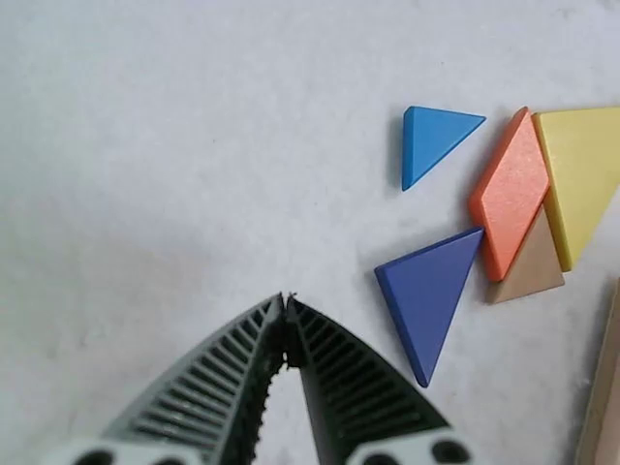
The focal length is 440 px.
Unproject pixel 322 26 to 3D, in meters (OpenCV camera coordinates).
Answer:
(0.005, -0.085, 0.180)

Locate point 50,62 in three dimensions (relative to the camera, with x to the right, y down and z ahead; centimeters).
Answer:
(-9.4, -6.2, 15.8)

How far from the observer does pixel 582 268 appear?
18.6 cm

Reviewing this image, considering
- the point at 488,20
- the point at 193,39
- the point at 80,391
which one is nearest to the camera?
the point at 80,391

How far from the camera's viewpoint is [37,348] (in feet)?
0.475

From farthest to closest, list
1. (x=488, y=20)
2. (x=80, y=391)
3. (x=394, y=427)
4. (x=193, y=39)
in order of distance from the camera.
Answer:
(x=488, y=20) → (x=193, y=39) → (x=80, y=391) → (x=394, y=427)

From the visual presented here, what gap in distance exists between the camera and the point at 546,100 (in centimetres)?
19.5

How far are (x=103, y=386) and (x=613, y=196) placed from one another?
219 millimetres

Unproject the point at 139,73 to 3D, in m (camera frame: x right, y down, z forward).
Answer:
(-0.063, -0.060, 0.163)

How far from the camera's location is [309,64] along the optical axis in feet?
0.578

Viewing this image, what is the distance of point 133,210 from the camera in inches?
6.15

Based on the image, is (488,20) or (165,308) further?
(488,20)

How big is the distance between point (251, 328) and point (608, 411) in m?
0.163

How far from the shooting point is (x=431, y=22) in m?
0.189

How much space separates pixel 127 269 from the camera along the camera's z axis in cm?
15.3

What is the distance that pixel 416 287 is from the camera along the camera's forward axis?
16.2 cm

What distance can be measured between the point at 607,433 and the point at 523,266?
0.263 feet

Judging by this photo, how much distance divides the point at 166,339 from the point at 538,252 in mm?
145

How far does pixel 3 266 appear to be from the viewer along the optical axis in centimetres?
14.6

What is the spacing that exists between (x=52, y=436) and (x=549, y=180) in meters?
0.204

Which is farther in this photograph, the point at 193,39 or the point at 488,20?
the point at 488,20

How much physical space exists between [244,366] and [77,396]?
82 millimetres

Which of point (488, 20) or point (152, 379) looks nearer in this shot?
point (152, 379)
